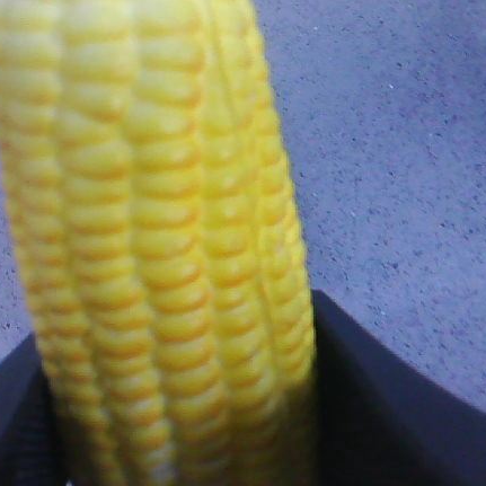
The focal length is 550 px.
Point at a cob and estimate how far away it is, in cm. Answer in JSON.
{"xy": [151, 209], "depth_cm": 7.7}
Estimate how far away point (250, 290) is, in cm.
8.4
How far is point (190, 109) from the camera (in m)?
0.075
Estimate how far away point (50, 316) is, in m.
0.084
